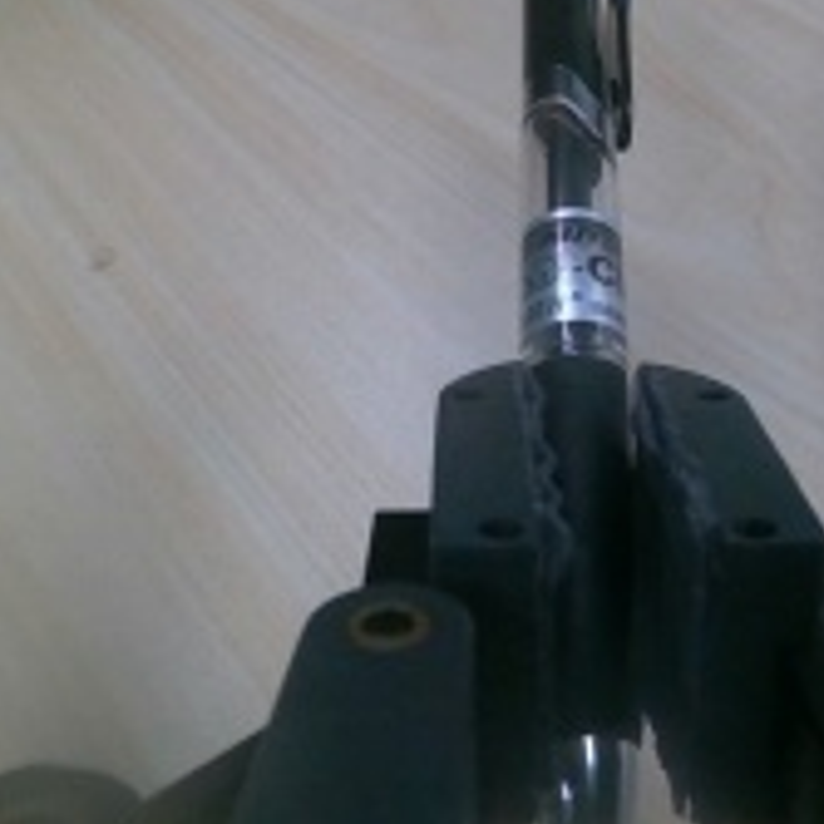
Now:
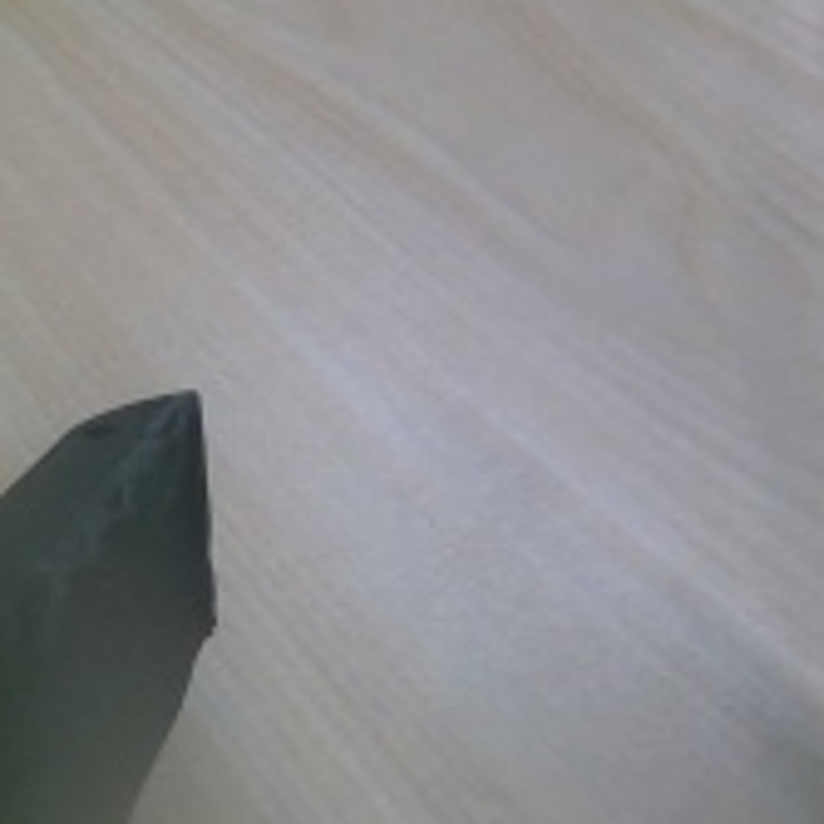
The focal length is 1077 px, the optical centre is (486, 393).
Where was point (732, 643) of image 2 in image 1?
hidden
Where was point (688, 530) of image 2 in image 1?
hidden
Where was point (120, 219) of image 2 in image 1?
[249, 216]
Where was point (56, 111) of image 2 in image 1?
[186, 120]
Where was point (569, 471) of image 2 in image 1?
hidden
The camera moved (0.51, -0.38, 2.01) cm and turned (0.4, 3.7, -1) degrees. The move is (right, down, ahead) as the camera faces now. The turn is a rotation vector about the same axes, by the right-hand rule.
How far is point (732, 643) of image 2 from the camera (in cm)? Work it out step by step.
Match in image 1: hidden, so can't triangulate
Estimated depth ~ 14.3 cm
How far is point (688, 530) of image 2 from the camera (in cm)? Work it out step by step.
Match in image 1: hidden, so can't triangulate
Estimated depth ~ 15.2 cm
